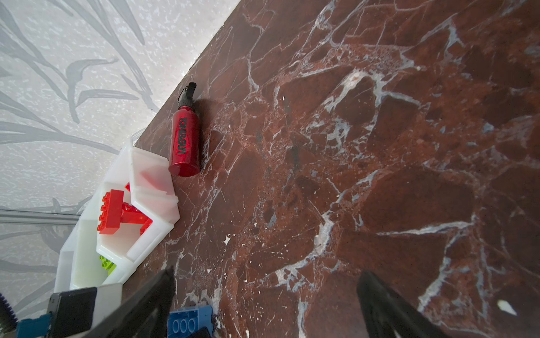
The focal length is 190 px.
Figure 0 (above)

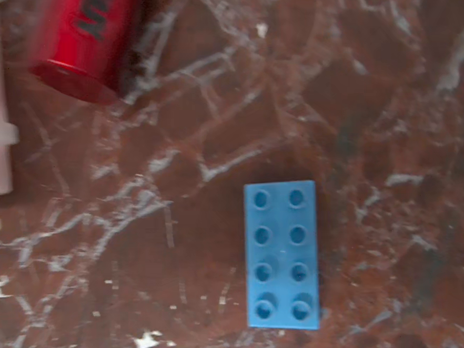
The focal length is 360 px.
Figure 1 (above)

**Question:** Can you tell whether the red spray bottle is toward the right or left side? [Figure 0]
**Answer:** Left.

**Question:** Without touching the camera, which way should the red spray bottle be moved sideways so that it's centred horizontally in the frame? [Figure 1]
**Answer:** Right.

